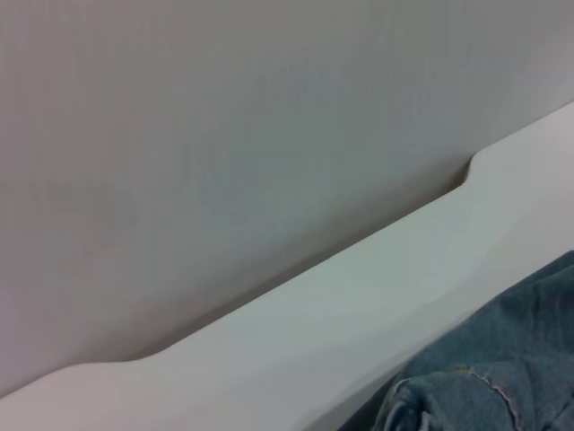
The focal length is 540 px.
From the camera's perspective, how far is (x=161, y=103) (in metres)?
0.269

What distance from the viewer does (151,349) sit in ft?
1.230

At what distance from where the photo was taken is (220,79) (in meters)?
0.281

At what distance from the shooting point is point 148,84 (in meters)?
0.258

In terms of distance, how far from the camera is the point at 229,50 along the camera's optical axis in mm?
273

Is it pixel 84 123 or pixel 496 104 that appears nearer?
pixel 84 123

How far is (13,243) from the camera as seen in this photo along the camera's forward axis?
267 mm

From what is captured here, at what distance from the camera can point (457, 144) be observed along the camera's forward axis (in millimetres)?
474

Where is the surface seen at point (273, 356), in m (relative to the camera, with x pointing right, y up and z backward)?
(-0.005, -0.087, -0.345)

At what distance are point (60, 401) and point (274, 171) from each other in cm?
18.5

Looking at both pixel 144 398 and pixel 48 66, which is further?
pixel 144 398

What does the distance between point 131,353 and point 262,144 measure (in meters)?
0.165

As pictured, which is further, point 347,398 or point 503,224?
point 503,224

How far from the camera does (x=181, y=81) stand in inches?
10.55

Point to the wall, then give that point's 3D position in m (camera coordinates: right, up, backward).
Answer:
(225, 135), at (-0.031, 0.046, -0.305)

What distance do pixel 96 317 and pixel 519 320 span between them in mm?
266

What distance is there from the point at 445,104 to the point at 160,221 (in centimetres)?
24.2

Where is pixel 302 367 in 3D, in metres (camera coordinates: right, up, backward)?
(0.013, -0.093, -0.341)
